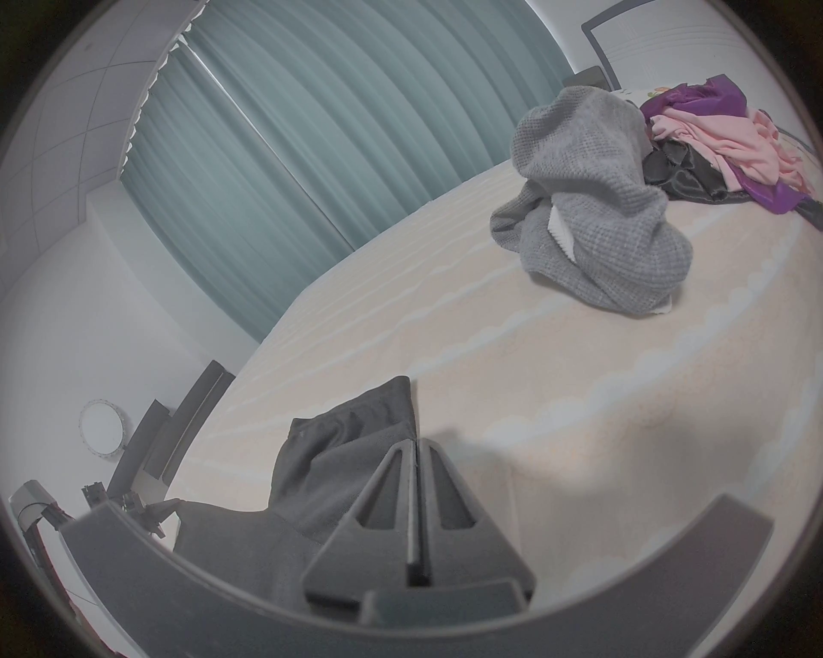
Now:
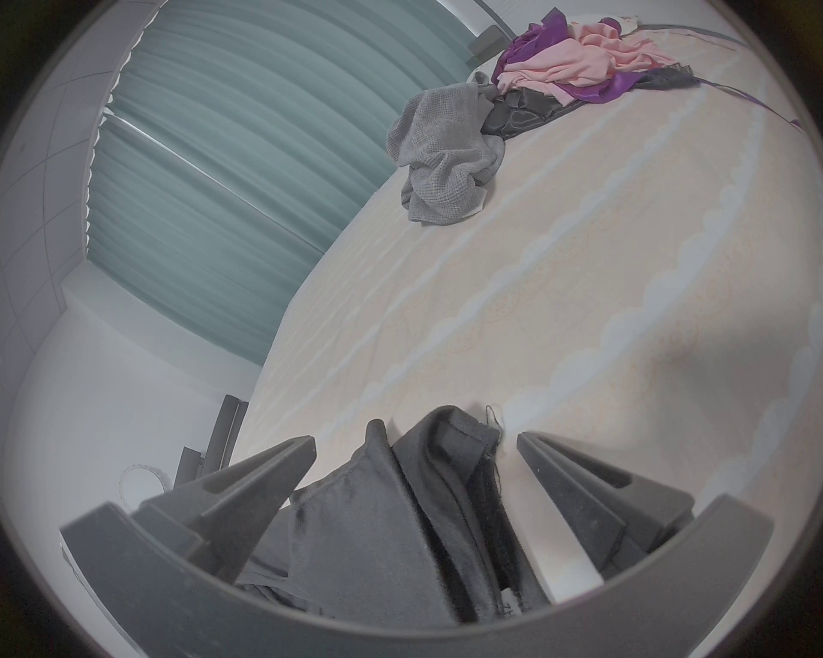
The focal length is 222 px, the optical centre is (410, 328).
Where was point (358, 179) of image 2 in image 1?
[415, 187]
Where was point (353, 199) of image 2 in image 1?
[403, 207]
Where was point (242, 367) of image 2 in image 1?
[240, 338]
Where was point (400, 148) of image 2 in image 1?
[536, 148]
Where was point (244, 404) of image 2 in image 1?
[230, 375]
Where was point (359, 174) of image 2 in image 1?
[417, 180]
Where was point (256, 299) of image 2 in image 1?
[273, 276]
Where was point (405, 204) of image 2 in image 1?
[499, 235]
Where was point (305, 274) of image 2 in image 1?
[329, 267]
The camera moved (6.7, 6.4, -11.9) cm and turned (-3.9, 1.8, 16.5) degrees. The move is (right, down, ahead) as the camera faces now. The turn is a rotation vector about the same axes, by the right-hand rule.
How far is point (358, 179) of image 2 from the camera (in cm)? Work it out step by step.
Match in image 1: (415, 187)
Lens distortion: too large to triangulate
Estimated depth ≈ 118.4 cm
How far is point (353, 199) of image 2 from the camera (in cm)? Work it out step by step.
Match in image 1: (403, 207)
Lens distortion: too large to triangulate
Estimated depth ≈ 126.6 cm
